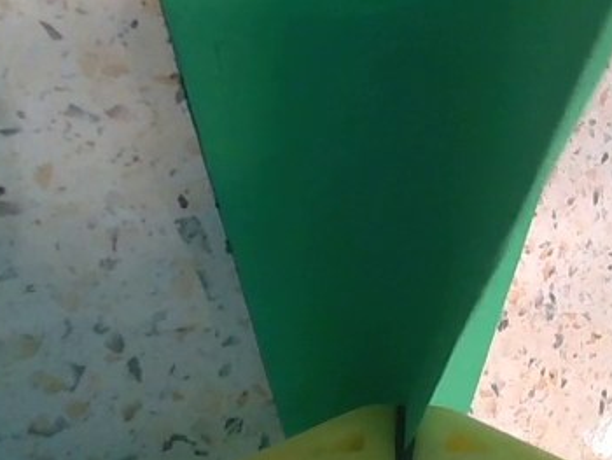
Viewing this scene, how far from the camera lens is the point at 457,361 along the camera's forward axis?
0.113 metres

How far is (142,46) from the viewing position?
0.085 meters

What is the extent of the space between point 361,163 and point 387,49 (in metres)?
0.016

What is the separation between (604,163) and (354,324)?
2.70 inches

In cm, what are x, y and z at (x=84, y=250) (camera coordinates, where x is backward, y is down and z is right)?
(-8.4, 0.2, -2.6)

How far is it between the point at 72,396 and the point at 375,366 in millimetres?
39

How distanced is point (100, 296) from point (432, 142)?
4.6 centimetres

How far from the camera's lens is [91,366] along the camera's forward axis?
0.280 ft

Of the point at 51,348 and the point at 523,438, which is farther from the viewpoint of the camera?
the point at 523,438

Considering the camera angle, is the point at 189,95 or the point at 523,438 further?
the point at 523,438

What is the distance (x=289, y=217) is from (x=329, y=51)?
0.077 ft

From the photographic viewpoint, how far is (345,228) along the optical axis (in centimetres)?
9.6

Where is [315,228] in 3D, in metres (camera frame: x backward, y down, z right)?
(-0.096, 0.000, 0.002)

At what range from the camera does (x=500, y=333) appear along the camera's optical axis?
11.9 cm

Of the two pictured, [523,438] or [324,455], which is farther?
[523,438]

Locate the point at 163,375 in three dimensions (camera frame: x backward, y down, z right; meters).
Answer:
(-0.090, 0.018, -0.018)

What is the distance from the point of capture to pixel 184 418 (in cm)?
9.1

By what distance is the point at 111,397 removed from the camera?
0.284 feet

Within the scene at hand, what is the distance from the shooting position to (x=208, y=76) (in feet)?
0.290

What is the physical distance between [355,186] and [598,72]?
66 millimetres

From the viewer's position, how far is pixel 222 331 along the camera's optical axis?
0.305 feet
